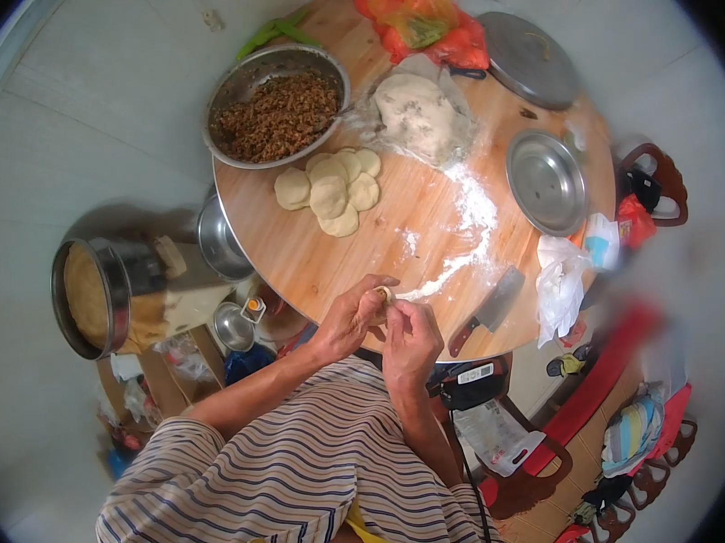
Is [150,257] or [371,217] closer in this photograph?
[371,217]

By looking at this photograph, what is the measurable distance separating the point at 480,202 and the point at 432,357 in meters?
0.49

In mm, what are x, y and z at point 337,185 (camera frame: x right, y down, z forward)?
(-58, -202, 632)

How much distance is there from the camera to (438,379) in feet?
3.24

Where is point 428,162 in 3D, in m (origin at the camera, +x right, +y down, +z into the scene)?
(0.166, -0.272, 0.648)

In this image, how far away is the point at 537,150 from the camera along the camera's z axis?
2.011 ft

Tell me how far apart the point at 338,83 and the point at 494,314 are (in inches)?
28.35

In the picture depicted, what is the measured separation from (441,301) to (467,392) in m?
0.56

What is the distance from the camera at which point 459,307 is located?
2.211ft

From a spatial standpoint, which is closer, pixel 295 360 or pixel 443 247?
pixel 295 360

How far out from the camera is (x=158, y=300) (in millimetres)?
720

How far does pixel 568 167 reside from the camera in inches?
24.21

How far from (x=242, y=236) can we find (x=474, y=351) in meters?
0.68

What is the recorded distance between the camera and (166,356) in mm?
1198

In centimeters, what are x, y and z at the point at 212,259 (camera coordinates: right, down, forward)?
(-64.0, -5.6, 107.1)

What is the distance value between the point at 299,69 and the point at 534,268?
85.4 centimetres

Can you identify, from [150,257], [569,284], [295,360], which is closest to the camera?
[295,360]

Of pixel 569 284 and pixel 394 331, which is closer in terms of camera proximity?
pixel 394 331

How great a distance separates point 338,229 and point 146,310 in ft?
2.13

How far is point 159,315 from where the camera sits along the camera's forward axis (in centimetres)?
72.8

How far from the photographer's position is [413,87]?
1.880 feet

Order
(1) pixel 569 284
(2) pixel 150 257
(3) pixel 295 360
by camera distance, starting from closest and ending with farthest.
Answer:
(3) pixel 295 360 < (1) pixel 569 284 < (2) pixel 150 257

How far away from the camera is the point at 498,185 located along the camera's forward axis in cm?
66.2
